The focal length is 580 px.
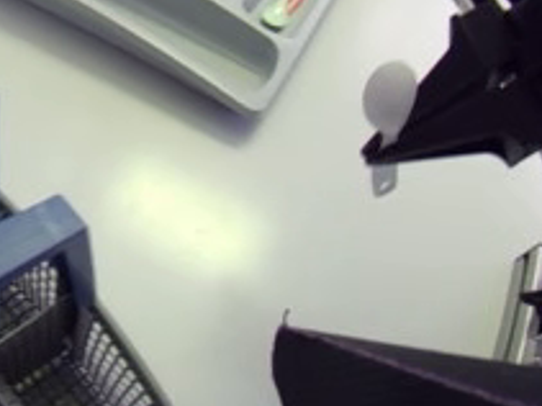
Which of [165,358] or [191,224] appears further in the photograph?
[191,224]

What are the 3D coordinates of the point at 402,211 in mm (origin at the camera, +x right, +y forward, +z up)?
(115, 501, -8)

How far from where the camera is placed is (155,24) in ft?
1.68

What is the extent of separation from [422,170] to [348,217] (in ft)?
0.34

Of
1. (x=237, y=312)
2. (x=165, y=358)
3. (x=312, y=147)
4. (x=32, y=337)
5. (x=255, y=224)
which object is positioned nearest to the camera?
(x=32, y=337)

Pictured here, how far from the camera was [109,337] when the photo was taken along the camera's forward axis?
26.1cm

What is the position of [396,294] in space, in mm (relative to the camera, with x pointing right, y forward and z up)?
(104, 460, -72)

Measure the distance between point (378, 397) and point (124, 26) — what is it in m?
0.42

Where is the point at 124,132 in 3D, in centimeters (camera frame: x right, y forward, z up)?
(-11.5, 44.7, 5.6)

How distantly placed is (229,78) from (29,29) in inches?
7.26

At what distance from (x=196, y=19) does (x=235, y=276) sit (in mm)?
240

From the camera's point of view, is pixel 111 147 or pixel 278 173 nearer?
pixel 111 147

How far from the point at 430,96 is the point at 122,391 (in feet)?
0.74

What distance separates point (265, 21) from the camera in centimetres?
55.0

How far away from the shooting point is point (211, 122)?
48.0 centimetres

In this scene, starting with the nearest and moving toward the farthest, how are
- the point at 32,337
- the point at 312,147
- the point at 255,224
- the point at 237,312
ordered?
the point at 32,337 < the point at 237,312 < the point at 255,224 < the point at 312,147

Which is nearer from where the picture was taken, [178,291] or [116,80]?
[178,291]

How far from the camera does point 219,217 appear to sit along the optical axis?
1.441 feet

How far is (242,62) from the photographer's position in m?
0.52

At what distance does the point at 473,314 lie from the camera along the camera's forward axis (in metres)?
0.48

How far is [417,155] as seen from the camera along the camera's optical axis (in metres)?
0.27

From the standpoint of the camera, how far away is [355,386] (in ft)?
0.28

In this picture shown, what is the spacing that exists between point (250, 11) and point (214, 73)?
0.09 meters
